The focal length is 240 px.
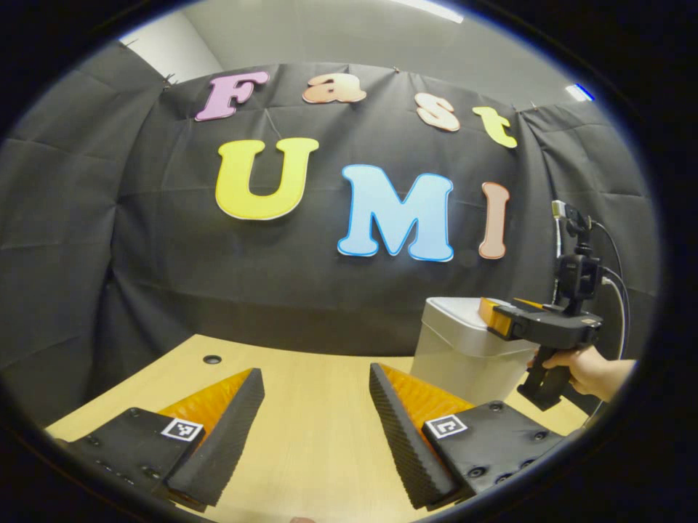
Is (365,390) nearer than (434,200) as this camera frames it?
Yes

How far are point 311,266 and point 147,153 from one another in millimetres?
914

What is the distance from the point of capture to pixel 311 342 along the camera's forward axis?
721 mm

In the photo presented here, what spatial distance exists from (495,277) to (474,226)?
0.232m

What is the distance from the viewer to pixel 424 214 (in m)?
0.736

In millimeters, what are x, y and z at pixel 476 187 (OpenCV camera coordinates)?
(501, -318, 759)

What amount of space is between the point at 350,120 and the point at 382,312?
0.784 meters

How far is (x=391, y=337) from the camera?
754mm

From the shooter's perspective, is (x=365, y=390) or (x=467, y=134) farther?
(x=467, y=134)

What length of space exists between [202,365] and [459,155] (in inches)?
47.35

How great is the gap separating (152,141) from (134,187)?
10.04 inches

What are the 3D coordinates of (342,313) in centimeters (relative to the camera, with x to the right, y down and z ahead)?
(-1.9, 18.9, 72.8)

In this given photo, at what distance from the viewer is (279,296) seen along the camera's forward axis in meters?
0.701

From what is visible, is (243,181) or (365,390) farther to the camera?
(243,181)

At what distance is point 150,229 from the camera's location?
62.9 centimetres

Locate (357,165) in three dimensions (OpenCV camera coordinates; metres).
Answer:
(0.038, -0.360, 0.710)

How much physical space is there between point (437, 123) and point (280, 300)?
0.967 m

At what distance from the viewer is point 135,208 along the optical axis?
2.006ft

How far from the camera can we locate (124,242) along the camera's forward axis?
1.998ft

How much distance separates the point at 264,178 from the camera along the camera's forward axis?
684mm

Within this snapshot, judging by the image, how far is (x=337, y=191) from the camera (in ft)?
2.347
